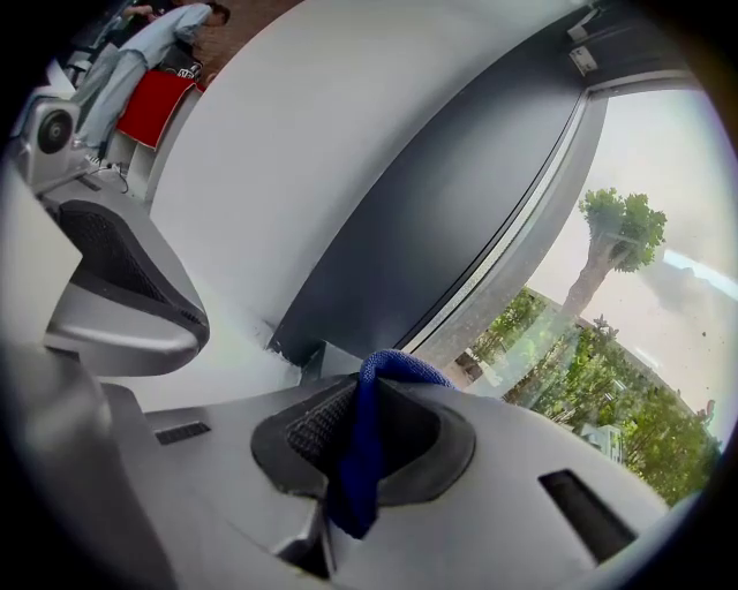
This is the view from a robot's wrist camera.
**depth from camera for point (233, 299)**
Looks like 0.195 metres.

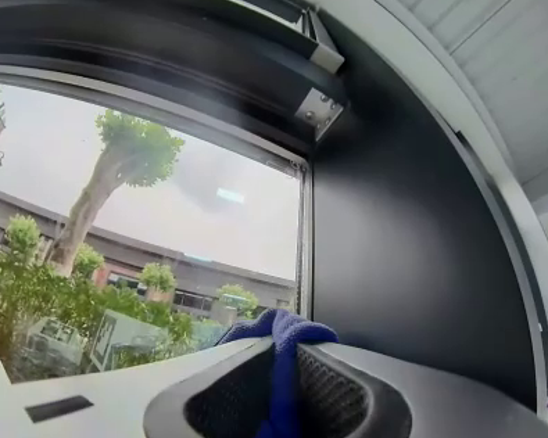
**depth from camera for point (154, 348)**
Looks like 0.117 metres.

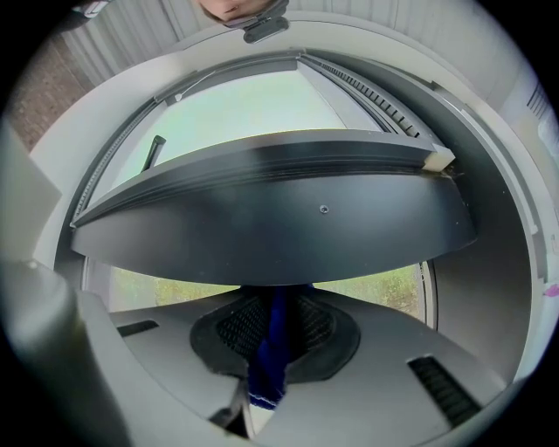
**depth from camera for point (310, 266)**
Looks like 0.080 metres.

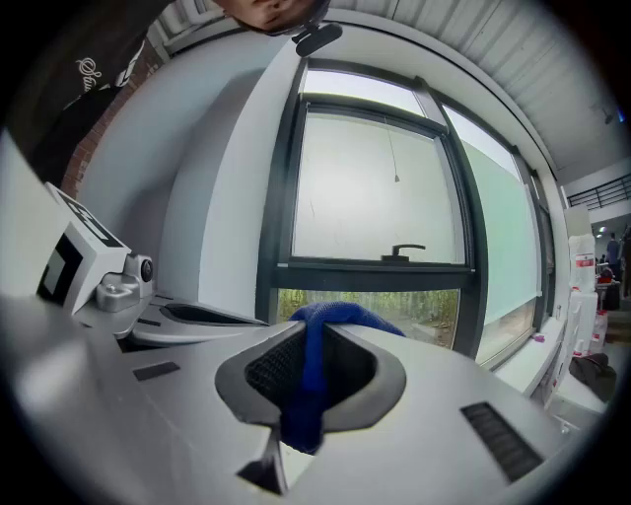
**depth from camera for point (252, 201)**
Looks like 0.363 metres.

